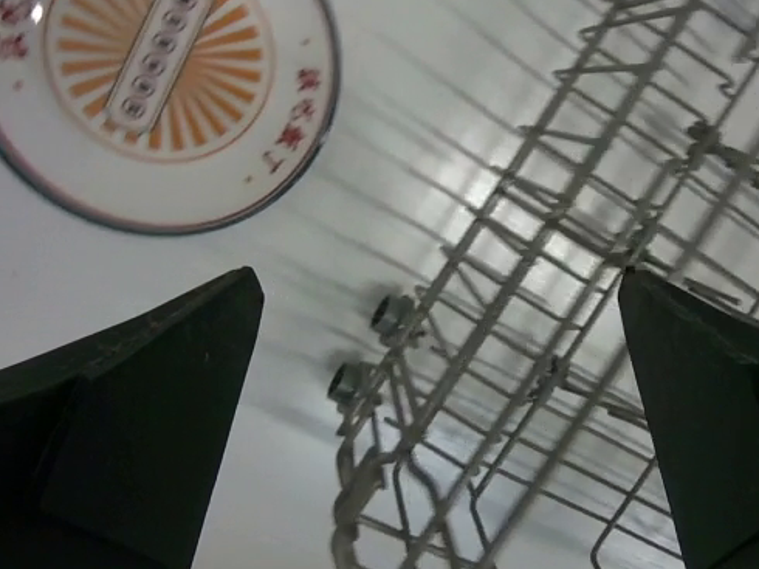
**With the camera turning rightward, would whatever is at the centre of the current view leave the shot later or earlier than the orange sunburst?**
later

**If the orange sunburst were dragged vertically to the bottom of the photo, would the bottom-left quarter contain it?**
yes

